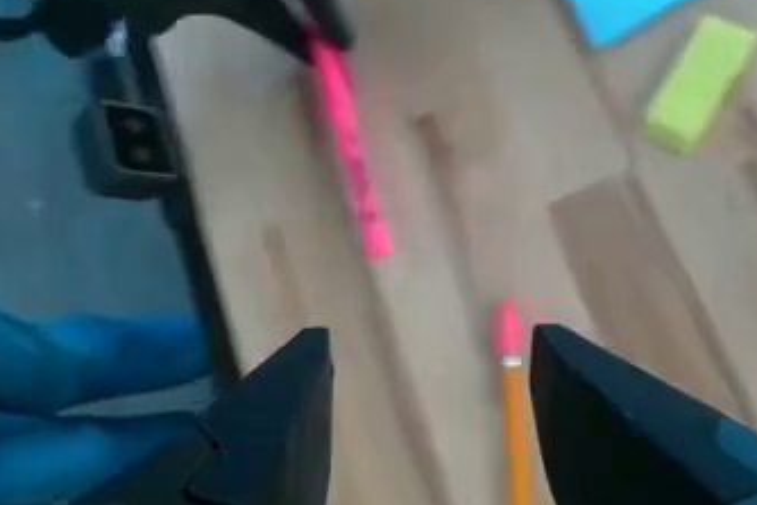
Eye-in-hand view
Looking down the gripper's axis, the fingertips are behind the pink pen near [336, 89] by 26.0 centimeters.
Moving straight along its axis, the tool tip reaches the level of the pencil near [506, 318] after 18.6 centimeters.
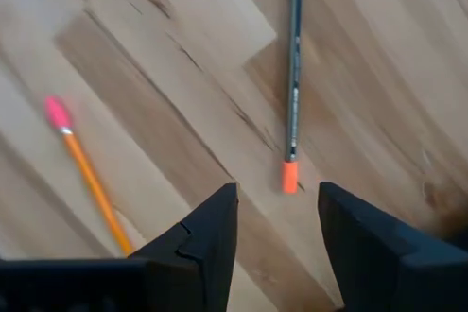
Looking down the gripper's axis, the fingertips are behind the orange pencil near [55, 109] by 13.1 centimeters.
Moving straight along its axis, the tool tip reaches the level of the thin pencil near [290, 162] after 10.8 centimeters.
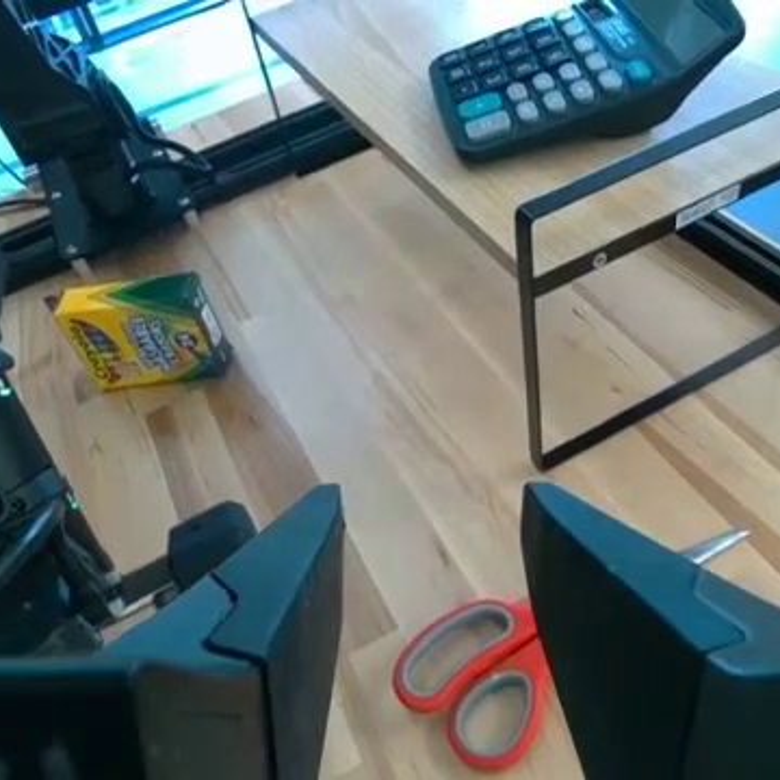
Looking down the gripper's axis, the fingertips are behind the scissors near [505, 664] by 17.5 centimeters.
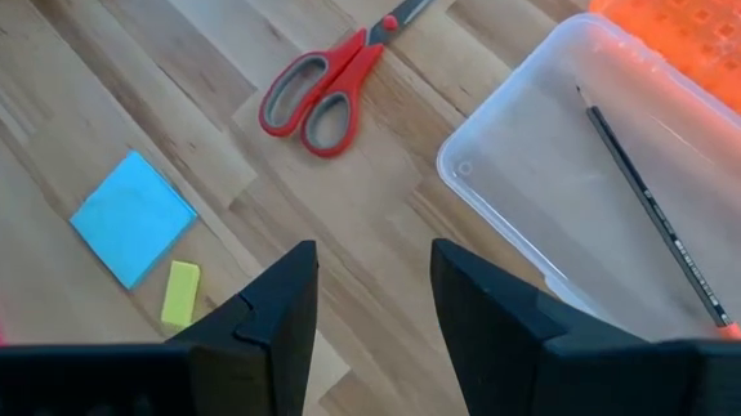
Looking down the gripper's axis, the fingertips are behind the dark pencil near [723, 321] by 10.6 centimeters.
